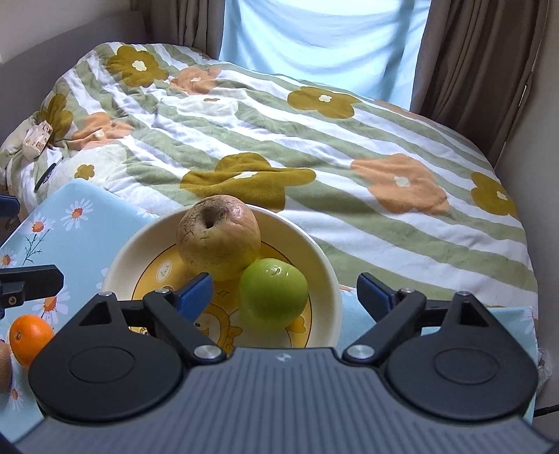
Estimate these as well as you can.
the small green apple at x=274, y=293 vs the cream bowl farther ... the cream bowl
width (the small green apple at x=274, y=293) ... 5.2 cm
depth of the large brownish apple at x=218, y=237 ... 18.7 cm
